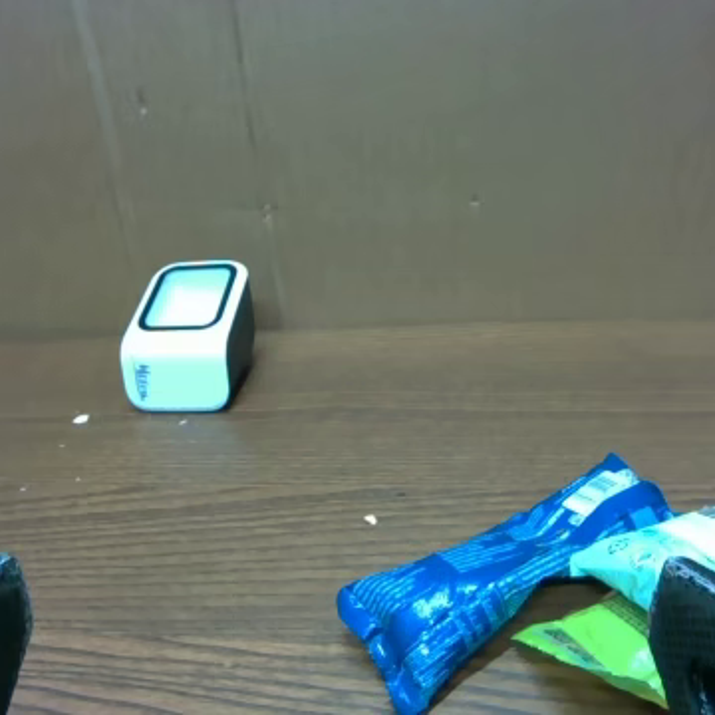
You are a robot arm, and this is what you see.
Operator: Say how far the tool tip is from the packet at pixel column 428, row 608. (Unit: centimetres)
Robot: ~20.6 cm
